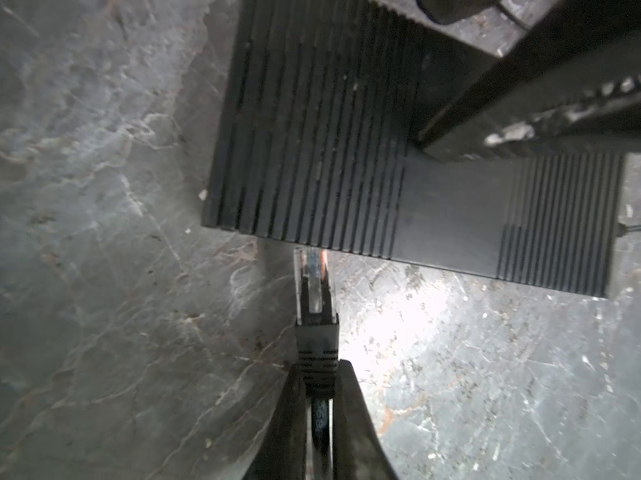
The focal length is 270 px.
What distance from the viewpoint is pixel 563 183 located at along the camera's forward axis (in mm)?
98

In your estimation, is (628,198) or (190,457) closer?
(190,457)

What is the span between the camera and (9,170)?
74 mm

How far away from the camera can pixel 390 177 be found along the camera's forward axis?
0.263 ft

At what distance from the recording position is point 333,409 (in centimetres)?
7.7

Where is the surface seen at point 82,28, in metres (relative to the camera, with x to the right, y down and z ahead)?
(-0.070, -0.058, 0.076)

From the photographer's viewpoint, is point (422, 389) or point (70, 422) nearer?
point (70, 422)

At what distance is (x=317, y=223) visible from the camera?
2.91 inches

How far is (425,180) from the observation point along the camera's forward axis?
83 mm

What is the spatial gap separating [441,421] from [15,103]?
18.0 cm

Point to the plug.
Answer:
[313, 287]

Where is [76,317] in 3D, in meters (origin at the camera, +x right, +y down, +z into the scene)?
(-0.072, 0.021, 0.080)

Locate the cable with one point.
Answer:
(320,418)

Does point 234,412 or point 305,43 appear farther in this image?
point 234,412

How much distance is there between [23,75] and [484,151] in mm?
130

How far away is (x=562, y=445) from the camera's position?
5.54 inches

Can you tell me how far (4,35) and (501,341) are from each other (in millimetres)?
203

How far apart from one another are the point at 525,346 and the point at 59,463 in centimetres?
18.1

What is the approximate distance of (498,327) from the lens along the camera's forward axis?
0.125 m
